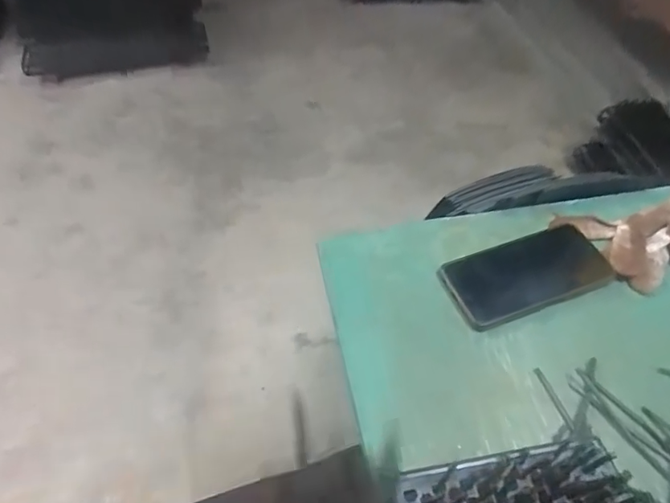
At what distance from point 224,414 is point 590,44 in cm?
151.5

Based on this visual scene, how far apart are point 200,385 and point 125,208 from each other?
61.5cm

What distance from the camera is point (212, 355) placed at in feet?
3.734

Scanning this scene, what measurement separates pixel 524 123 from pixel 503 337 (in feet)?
4.081

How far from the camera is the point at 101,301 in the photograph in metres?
1.277

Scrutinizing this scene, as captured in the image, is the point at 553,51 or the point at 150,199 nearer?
the point at 150,199

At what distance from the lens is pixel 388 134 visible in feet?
4.878

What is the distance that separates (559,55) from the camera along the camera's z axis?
64.29 inches

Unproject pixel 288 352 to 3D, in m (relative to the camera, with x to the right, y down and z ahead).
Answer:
(-0.105, 0.226, 1.098)

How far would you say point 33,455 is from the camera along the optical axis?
3.584 feet

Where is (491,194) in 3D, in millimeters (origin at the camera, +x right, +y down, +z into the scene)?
(178, -64, 556)

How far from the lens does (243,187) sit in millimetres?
1374

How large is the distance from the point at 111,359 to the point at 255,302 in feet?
1.263

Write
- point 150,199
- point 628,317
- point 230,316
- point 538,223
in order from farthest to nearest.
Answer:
point 150,199
point 230,316
point 538,223
point 628,317

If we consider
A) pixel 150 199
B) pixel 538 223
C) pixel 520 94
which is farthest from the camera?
pixel 520 94

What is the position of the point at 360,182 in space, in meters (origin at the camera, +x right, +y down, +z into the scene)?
(0.073, -0.199, 1.416)

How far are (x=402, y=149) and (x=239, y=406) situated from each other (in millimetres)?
859

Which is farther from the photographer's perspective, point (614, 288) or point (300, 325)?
point (300, 325)

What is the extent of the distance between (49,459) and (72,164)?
0.855 m

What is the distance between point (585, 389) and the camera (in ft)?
1.361

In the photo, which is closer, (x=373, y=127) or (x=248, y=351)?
(x=248, y=351)

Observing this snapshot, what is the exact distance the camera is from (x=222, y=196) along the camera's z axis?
1.402 m

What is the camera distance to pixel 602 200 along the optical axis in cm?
55.9
